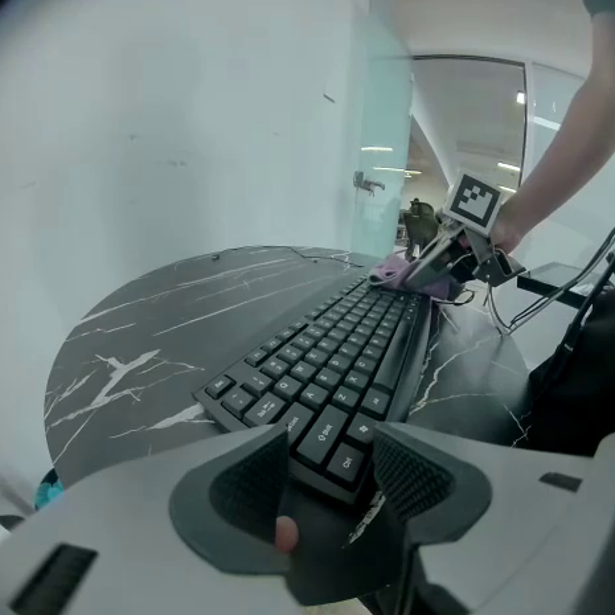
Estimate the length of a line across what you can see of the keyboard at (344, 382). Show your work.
Real size ≈ 13.7 cm
Opposite edges: (255, 343), (408, 410)
Size in pixels = √((408 - 255)² + (410 - 343)²) = 167 px
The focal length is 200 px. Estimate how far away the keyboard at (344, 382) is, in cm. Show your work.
Depth = focal length × real size / size in pixels = 200 × 13.7 / 167 = 16.4 cm
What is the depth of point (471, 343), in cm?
24.4
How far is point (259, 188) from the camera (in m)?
0.593
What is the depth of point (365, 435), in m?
0.112
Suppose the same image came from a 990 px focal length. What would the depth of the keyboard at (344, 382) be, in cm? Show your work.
Depth = focal length × real size / size in pixels = 990 × 13.7 / 167 = 81.2 cm
